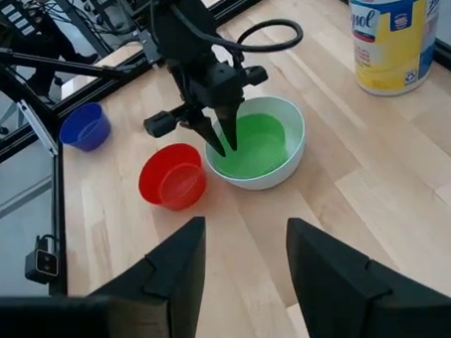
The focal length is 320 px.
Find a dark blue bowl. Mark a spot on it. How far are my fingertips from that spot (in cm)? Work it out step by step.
Where the fingertips would meet: pixel (251, 233), depth ≈ 10.9 cm
Dark blue bowl: pixel (85, 130), depth ≈ 76.1 cm
Ahead = object depth - fingertip depth = 76.1 - 10.9 = 65.2 cm
Right of the fingertips ≈ -32.9 cm
Down from the fingertips ≈ -13.1 cm
Distance = √(ahead² + right² + down²) = √(65.2² + (-32.9)² + (-13.1)²) = 74.2 cm
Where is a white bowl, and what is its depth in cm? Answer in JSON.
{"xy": [273, 105], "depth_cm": 52.4}
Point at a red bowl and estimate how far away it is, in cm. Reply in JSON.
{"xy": [173, 174], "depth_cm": 57.5}
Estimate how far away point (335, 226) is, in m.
0.424
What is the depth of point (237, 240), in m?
0.469
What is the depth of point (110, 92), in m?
0.824
